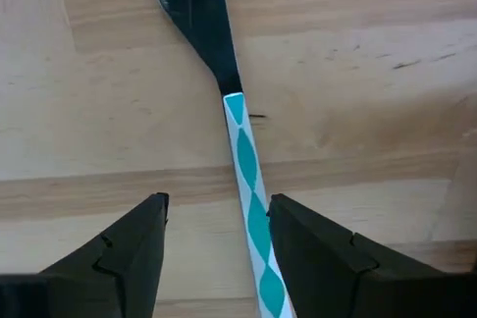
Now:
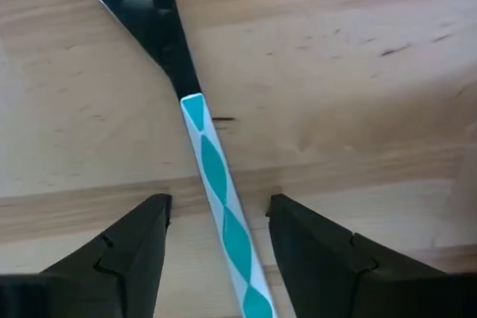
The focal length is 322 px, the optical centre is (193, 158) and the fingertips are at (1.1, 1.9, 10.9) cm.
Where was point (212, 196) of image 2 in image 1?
[242, 184]
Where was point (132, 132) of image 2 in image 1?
[175, 123]
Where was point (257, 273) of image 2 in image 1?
[274, 257]
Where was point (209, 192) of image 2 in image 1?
[240, 180]
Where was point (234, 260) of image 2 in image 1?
[255, 243]
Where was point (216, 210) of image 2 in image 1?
[244, 197]
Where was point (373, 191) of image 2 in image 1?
[381, 186]
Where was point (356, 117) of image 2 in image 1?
[370, 120]
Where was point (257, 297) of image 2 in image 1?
[273, 279]
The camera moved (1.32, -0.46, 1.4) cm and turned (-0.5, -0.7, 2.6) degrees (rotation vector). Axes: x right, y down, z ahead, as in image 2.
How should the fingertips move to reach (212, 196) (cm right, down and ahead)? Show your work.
In image 1: (242, 184)
Lens distortion: small
Without the rotation = (242, 184) rotated by (0.5, 0.7, -2.6) degrees = (247, 179)
Disparity in x = 247 - 212 = 35 px
Pixels from centre = 247 - 193 = 54 px
Depth = (focal length * move right - pixels from centre * move ahead) / disparity = (322 * 1.32 - 54 * 1.4) / 35 = (425.04 - 75.6) / 35 = 349.44 / 35 = 10.0 cm
Right of the camera = (x - centre x) * depth / focal length = (212 - 193) * 10.0 / 322 = 0.6 cm
Down from the camera = (y - centre y) * depth / focal length = (196 - 158) * 10.0 / 322 = 1.2 cm
Offset = (right, down, depth) - fingertips = (0.6, 1.2, 10.0) - (1.1, 1.9, 10.9) = (-0.5, -0.7, -0.9) cm
Between the fingers? yes
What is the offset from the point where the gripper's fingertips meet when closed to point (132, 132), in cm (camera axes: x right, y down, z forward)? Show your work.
In image 1: (175, 123)
Lens distortion: small
Without the rotation = (175, 123) rotated by (0.5, 0.7, -2.6) degrees = (177, 121)
Disparity in x = 177 - 132 = 45 px
Pixels from centre = 177 - 193 = -16 px
Depth = (focal length * move right - pixels from centre * move ahead) / disparity = (322 * 1.32 - (-16) * 1.4) / 45 = (425.04 - (-22.4)) / 45 = 447.44 / 45 = 9.9 cm
Right of the camera = (x - centre x) * depth / focal length = (132 - 193) * 9.9 / 322 = -1.9 cm
Down from the camera = (y - centre y) * depth / focal length = (132 - 158) * 9.9 / 322 = -0.8 cm
Offset = (right, down, depth) - fingertips = (-1.9, -0.8, 9.9) - (1.1, 1.9, 10.9) = (-3.0, -2.7, -1.0) cm
Between the fingers? no
